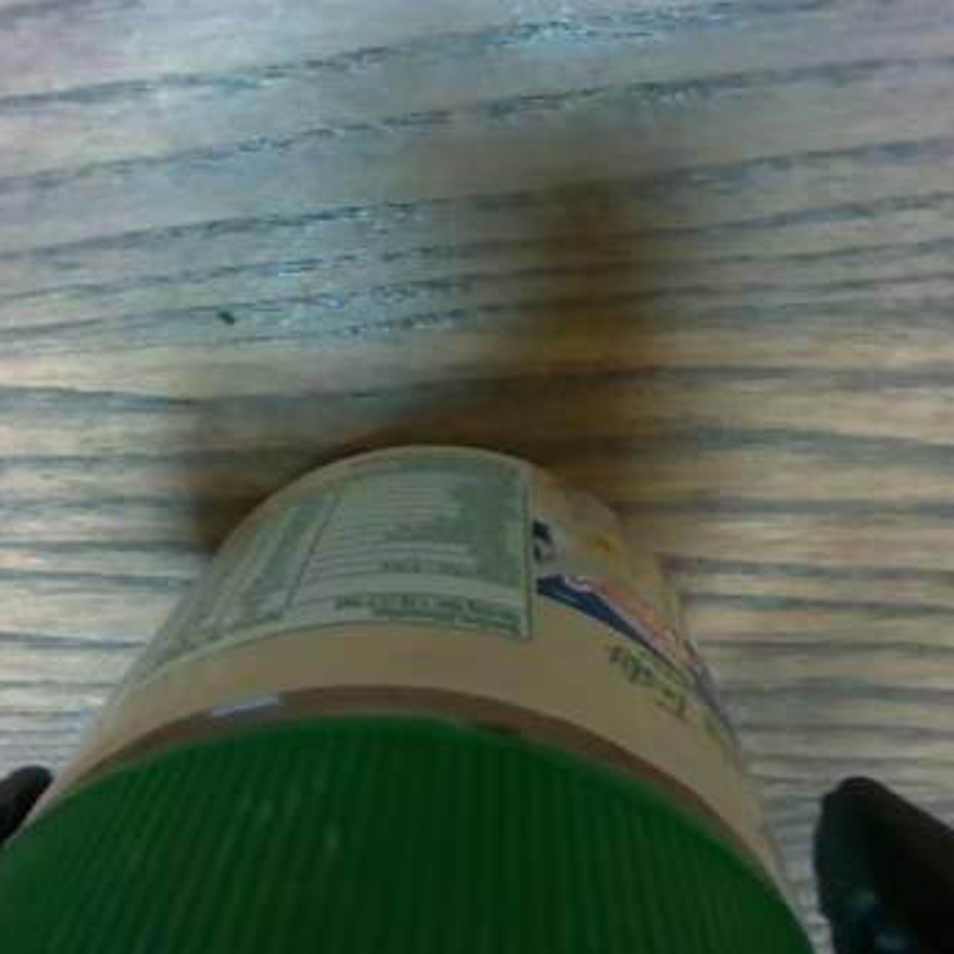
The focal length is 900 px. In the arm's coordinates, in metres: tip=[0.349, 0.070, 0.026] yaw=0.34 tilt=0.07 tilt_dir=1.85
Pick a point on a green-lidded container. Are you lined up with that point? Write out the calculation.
Green-lidded container: at (401, 789)
Going straight down, the gripper lands at: (467, 656)
Gap right in the picture ≈ -0.005 m
Gap up in the picture ≈ 0.025 m (measured parallel to the ground, though from here the point appears below the landing spot)
Picture right, in the arm's axes = (cos(yaw), sin(yaw)) = (cos(0.34), sin(0.34)) = (0.943, 0.333)
Picture up, in the arm's axes = (-sin(yaw), cos(yaw)) = (-0.333, 0.943)
Move = gap right · picture right + gap up · picture up = -0.005 · (0.943, 0.333) + 0.025 · (-0.333, 0.943) = (-0.013, 0.022) m
Goal = tip + move = (0.349, 0.070) + (-0.013, 0.022) = (0.336, 0.092) m
Distance to move = √((-0.013)² + 0.022²) = 0.026 m
Lined up (within 0.02 m)? 0.026 ≥ 0.02, so no
